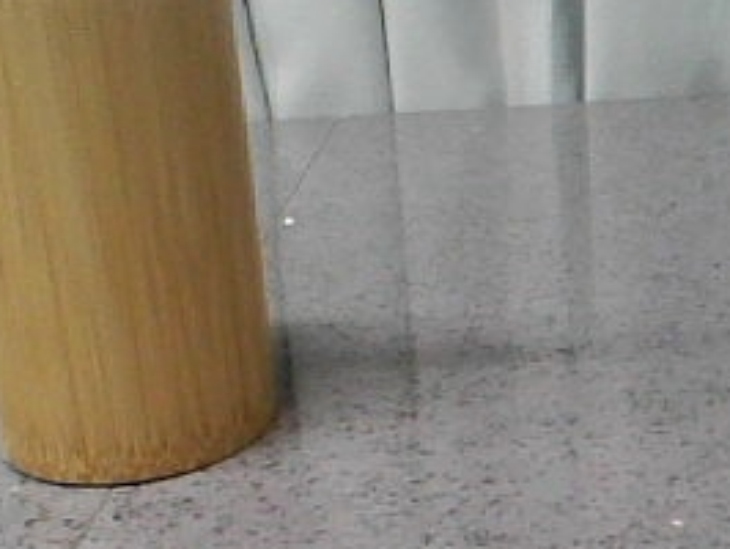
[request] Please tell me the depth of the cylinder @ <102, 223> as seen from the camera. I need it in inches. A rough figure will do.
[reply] It's about 13 in away.
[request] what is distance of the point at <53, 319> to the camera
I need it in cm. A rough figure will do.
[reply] It's 35 cm away.
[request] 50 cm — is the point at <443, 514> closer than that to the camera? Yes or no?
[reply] yes
